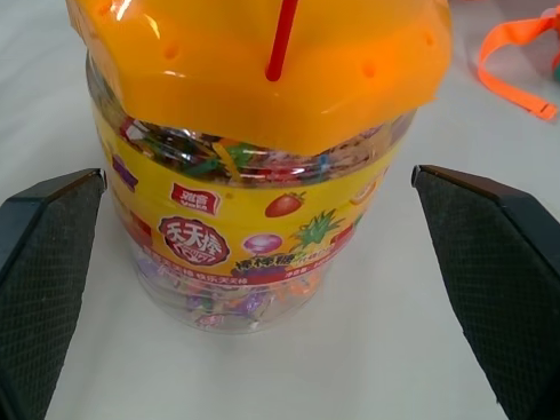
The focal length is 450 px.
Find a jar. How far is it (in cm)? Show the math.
Position in the image: (260, 211)
Opposite edges: (99, 138), (451, 56)
Size in pixels = √((451 - 99)² + (138 - 56)²) = 361 px
Real size ≈ 13.8 cm
Distance from the camera = focal length · real size / size in pixels = 450 · 13.8 / 361 = 17.2 cm
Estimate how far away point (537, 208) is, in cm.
7.3
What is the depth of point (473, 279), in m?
0.08
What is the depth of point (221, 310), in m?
0.25
